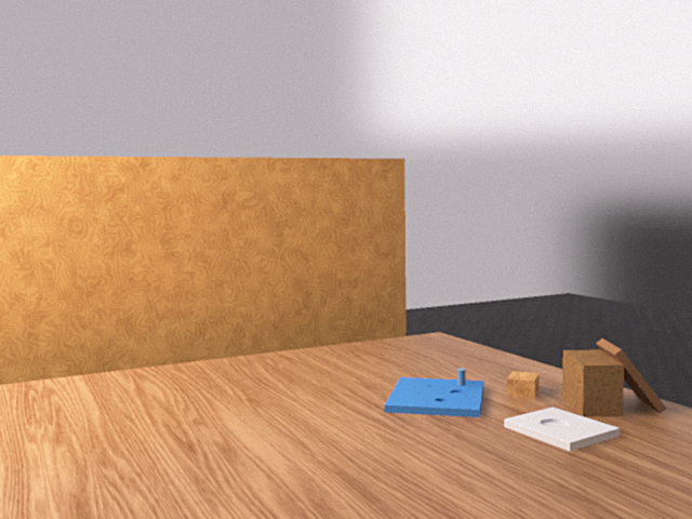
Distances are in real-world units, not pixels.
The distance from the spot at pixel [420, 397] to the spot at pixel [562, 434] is 20cm.
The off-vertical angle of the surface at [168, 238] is 0°.
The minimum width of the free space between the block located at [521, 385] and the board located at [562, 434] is 6cm.
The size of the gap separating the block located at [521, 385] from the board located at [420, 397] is 3cm.
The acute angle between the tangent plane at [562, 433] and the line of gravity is 85°.
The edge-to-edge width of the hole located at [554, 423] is 3cm.
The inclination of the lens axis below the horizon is 5°.
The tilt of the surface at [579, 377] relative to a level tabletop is 90°.
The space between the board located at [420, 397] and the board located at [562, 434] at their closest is 4cm.
